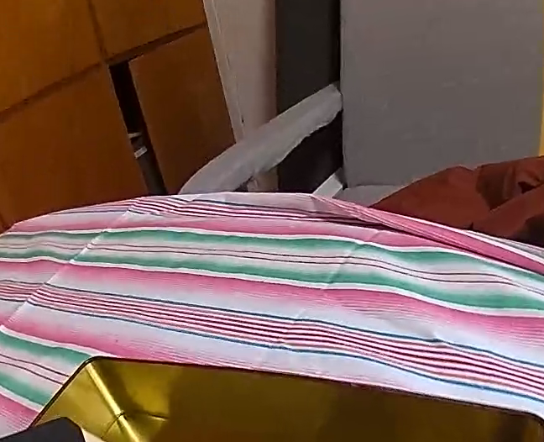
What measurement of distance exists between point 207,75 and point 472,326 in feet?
4.08

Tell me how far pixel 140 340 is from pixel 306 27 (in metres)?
0.87

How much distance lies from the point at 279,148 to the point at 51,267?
0.41m

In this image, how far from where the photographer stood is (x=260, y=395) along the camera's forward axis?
25.9 cm

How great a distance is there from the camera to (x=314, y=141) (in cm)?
107.4

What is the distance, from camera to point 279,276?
42.7cm

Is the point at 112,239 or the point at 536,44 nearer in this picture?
the point at 112,239

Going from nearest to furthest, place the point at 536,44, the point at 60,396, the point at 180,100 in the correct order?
the point at 60,396
the point at 536,44
the point at 180,100

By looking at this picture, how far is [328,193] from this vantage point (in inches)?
41.33

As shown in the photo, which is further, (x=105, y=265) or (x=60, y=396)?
(x=105, y=265)

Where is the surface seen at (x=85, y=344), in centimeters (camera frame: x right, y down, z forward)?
(-16.3, 9.6, 41.6)

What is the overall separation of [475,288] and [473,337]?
0.05 metres

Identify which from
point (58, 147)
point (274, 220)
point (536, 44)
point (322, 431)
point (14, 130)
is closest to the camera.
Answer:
point (322, 431)

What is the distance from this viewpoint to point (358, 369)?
1.000 feet

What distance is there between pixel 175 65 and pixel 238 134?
0.33 metres

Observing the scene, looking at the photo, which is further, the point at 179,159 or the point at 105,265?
the point at 179,159

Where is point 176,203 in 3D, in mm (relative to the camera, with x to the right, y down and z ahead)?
(-116, -25, 629)

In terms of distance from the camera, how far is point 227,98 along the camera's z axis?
150.9 cm

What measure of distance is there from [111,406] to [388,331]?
19.4cm

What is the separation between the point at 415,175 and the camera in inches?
37.59

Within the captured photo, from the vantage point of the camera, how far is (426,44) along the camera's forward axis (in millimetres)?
872

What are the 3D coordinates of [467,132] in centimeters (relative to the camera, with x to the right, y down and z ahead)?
(33.5, -17.4, 87.2)

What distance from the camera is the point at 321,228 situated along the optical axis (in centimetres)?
47.8
